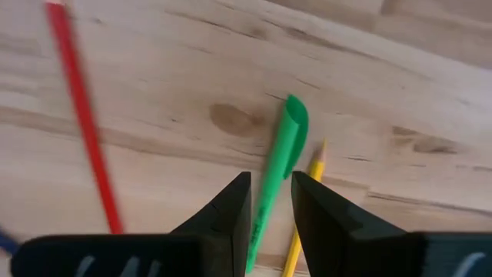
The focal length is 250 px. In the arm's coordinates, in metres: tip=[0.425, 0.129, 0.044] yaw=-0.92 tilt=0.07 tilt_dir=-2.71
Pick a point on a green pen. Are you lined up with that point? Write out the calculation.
Green pen: pixel (294, 122)
Spot straight below the gripper: (269, 138)
Gap right in the picture ~ 0.014 m
Gap up in the picture ~ 0.013 m
Picture right, in the arm's axes = (cos(yaw), sin(yaw)) = (cos(-0.92), sin(-0.92)) = (0.606, -0.796)
Picture up, in the arm's axes = (-sin(yaw), cos(yaw)) = (0.796, 0.606)
Move = gap right * picture right + gap up * picture up = 0.014 * (0.606, -0.796) + 0.013 * (0.796, 0.606) = (0.019, -0.003) m
New position = tip + move = (0.425, 0.129) + (0.019, -0.003) = (0.444, 0.126) m
Length of the move = sqrt(0.019**2 + (-0.003)**2) = 0.019 m
Lined up (within 0.02 m)? 0.019 < 0.02, so yes
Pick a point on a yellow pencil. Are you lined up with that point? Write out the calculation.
Yellow pencil: pixel (318, 161)
Spot straight below the gripper: (269, 138)
Gap right in the picture ~ 0.032 m
Gap up in the picture ~ -0.016 m
Picture right, in the arm's axes = (cos(yaw), sin(yaw)) = (cos(-0.92), sin(-0.92)) = (0.606, -0.796)
Picture up, in the arm's axes = (-sin(yaw), cos(yaw)) = (0.796, 0.606)
Move = gap right * picture right + gap up * picture up = 0.032 * (0.606, -0.796) + (-0.016) * (0.796, 0.606) = (0.007, -0.035) m
New position = tip + move = (0.425, 0.129) + (0.007, -0.035) = (0.432, 0.094) m
Length of the move = sqrt(0.007**2 + (-0.035)**2) = 0.036 m
Lined up (within 0.02 m)? 0.036 >= 0.02, so no
